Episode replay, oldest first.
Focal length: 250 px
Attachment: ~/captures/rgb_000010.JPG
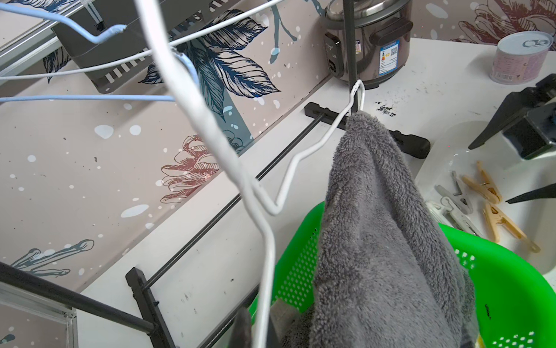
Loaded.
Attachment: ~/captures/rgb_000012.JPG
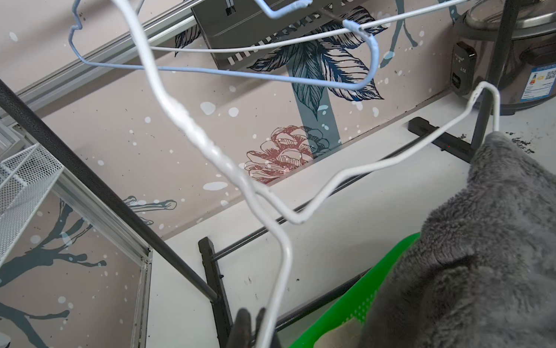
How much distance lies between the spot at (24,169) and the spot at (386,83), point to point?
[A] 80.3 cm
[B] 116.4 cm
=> A
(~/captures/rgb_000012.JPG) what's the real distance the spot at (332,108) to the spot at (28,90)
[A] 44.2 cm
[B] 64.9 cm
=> B
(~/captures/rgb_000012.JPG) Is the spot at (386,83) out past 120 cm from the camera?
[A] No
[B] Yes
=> A
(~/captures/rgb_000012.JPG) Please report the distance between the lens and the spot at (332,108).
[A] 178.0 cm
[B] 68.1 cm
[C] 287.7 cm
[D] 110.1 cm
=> B
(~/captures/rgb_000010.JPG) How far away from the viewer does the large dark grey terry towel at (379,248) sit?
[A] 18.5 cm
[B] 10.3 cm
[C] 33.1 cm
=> A
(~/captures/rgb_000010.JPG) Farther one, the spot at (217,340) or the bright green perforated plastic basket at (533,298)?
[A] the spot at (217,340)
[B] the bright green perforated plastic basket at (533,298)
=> A
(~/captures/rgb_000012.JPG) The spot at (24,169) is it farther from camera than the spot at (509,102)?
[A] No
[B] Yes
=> A
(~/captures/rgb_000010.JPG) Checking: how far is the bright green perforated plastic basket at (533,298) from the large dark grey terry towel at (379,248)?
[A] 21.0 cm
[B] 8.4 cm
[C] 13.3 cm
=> A
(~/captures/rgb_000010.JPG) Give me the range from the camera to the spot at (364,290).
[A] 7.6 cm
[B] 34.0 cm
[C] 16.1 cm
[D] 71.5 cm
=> C
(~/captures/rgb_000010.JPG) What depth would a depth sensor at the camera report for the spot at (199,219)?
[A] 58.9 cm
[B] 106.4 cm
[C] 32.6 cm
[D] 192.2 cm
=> A
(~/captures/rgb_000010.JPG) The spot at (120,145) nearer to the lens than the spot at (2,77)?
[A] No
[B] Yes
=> A
